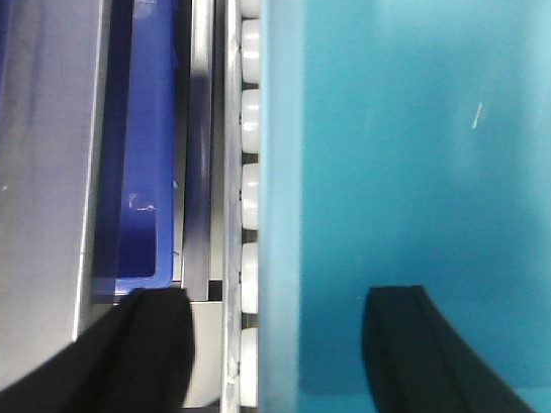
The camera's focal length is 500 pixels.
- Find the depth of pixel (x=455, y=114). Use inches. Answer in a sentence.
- Pixel (x=455, y=114) appears at a camera distance of 8.2 inches.
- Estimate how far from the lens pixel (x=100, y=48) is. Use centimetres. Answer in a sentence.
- The range from the camera to pixel (x=100, y=48) is 19.7 centimetres.
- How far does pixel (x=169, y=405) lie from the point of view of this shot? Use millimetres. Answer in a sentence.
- Pixel (x=169, y=405) is at a depth of 88 millimetres.
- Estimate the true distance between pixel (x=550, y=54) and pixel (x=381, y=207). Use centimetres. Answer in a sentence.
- Pixel (x=550, y=54) and pixel (x=381, y=207) sit about 10.0 centimetres from each other.
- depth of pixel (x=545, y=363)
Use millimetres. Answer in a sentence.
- The camera sees pixel (x=545, y=363) at a depth of 211 millimetres.
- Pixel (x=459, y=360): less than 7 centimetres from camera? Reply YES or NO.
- NO
